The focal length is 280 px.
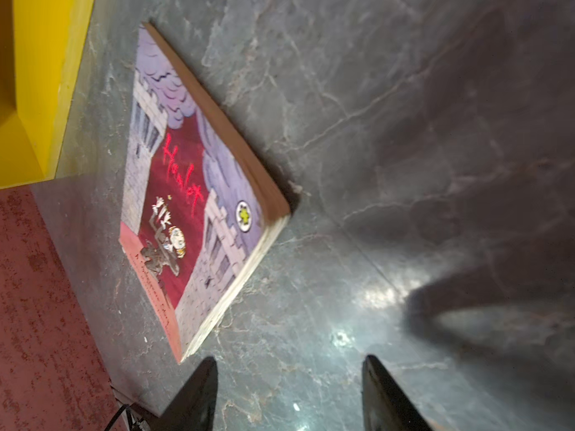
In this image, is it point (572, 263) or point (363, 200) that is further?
point (363, 200)

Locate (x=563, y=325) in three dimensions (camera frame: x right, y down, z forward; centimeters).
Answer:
(6.8, 2.5, 7.0)

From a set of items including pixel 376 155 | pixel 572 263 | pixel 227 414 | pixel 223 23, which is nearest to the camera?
pixel 572 263

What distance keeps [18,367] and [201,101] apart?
0.768 metres

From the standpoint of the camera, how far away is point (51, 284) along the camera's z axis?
2.121 ft

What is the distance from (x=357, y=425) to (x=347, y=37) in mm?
149

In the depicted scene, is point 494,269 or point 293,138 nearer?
point 494,269

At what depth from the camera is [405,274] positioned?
0.307ft

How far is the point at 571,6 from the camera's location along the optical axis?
55mm

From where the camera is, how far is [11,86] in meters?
0.371

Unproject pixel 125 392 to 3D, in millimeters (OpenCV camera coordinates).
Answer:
(-320, 328, 555)

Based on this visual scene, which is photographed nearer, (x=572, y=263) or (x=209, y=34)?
(x=572, y=263)

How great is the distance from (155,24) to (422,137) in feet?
0.472

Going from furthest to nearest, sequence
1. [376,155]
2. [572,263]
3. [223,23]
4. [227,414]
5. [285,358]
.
1. [227,414]
2. [285,358]
3. [223,23]
4. [376,155]
5. [572,263]

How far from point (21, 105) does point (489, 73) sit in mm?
506

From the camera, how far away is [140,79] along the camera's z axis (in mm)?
162

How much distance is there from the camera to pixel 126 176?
0.712 feet

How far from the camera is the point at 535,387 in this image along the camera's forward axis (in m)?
0.078

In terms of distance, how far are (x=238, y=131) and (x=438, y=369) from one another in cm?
11.6

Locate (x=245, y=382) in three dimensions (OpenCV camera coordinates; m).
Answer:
(-0.029, 0.107, 0.194)

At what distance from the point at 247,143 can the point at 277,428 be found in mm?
170

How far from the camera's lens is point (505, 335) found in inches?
3.11

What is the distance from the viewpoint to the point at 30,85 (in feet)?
1.010
